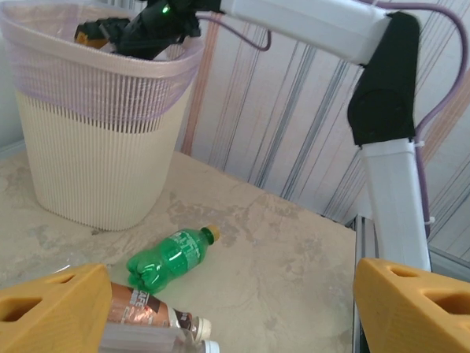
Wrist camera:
The green bottle at (171, 259) sits on which side of the fingers, left or right?
left
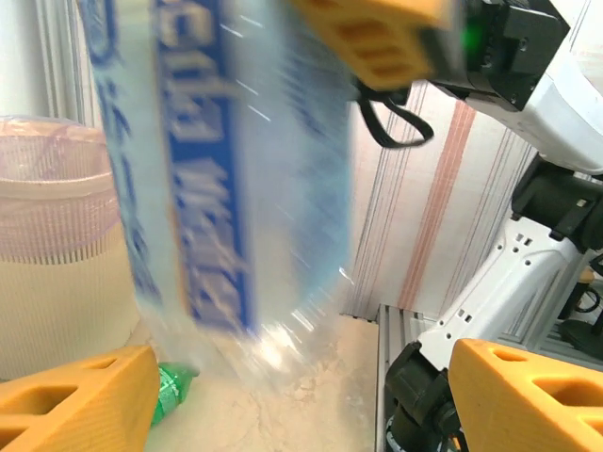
The green bottle at (171, 383) sits on which side of the fingers, left or right?
left
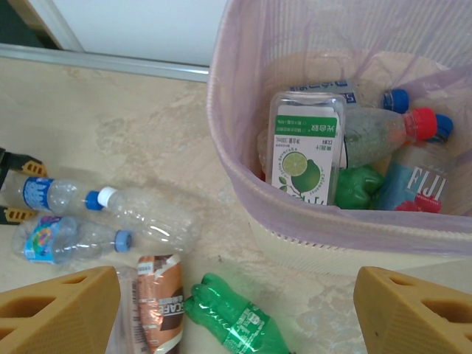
The brown-labelled bottle at (158, 299) sits on which side of the fingers, left or right?
left
